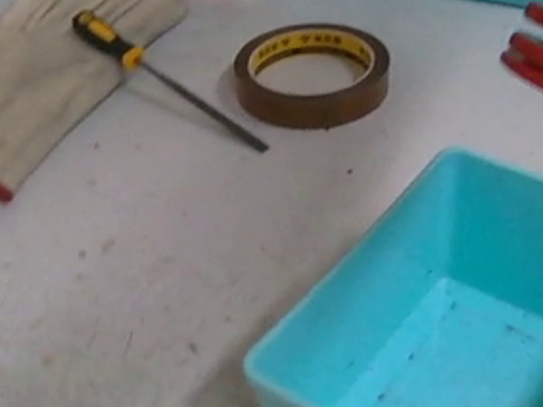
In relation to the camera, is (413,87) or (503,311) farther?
(413,87)

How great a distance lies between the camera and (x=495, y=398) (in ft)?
0.991

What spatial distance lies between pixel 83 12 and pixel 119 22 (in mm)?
33

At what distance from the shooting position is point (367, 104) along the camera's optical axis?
455mm

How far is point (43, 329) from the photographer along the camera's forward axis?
1.149 feet

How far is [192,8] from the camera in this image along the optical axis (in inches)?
23.12

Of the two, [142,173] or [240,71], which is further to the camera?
[240,71]

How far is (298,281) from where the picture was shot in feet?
1.182

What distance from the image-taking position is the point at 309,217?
0.394 meters

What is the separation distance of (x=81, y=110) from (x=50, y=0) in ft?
0.478

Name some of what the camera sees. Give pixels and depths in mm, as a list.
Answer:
- tape roll (311, 75): 495 mm
- glove (20, 89): 478 mm

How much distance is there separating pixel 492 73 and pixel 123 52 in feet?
0.777

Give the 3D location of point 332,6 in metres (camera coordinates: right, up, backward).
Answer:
(0.046, 0.147, -0.571)

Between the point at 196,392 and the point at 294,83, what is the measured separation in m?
0.240

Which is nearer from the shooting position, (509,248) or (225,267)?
(509,248)

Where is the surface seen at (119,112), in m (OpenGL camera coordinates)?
(-0.098, 0.058, -0.484)

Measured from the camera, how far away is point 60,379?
0.327 metres

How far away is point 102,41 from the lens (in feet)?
1.618
